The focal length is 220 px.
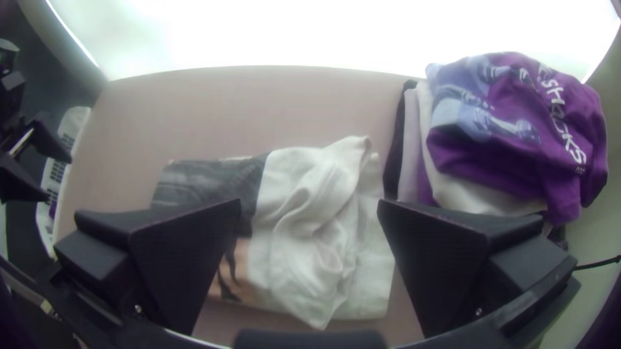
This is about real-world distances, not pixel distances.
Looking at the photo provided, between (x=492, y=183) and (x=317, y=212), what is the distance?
0.504 ft

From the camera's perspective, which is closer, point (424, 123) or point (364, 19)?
point (424, 123)

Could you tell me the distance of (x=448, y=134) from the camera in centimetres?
15.5

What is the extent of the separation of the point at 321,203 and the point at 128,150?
435 mm

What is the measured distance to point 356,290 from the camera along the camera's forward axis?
18.6cm

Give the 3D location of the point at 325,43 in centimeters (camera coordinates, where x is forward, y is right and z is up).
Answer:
(39.4, 2.7, 20.0)

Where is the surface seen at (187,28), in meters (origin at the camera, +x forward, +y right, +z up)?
(0.436, -0.312, 0.302)

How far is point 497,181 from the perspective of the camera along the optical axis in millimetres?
138

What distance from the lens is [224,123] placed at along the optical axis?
13.43 inches

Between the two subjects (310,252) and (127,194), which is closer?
(310,252)

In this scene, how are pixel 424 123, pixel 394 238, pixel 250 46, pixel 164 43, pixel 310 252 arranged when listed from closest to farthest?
pixel 394 238 → pixel 310 252 → pixel 424 123 → pixel 250 46 → pixel 164 43

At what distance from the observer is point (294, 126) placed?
32.2 cm

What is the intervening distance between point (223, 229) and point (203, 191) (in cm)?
14.3

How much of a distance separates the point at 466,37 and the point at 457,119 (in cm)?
33.1

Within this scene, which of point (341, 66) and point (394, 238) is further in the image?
point (341, 66)

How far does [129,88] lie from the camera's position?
0.447 meters

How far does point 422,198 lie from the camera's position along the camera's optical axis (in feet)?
0.680

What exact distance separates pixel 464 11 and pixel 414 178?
344mm

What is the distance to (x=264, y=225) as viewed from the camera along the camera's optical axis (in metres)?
0.181

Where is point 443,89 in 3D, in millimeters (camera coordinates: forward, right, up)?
(177, 124, 55)

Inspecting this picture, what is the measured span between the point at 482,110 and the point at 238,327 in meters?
0.367

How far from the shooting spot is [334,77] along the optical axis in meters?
0.353

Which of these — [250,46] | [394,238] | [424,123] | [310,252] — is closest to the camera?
[394,238]
